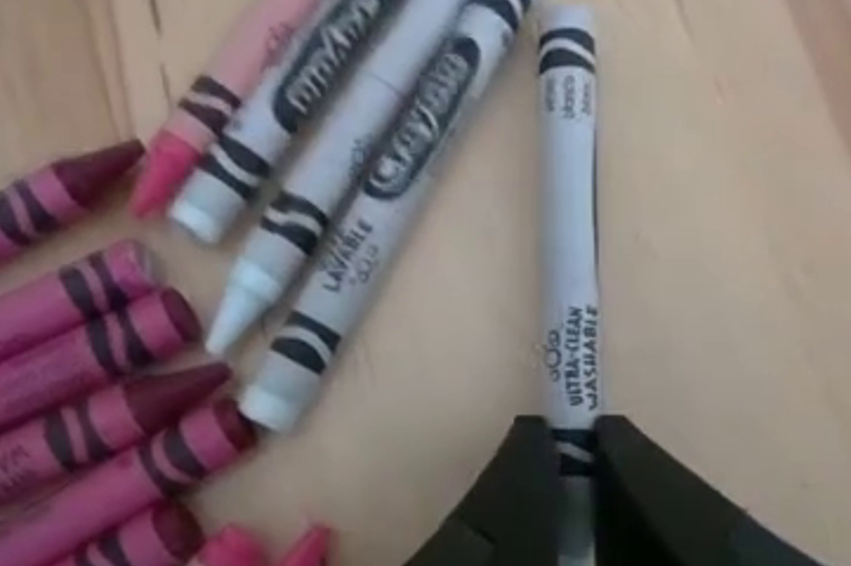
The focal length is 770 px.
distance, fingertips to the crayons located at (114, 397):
6 cm
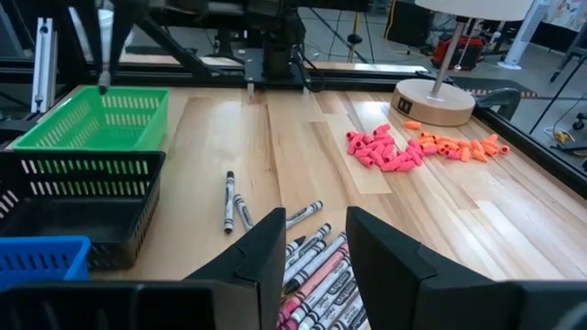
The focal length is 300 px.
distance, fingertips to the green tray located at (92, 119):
40 cm
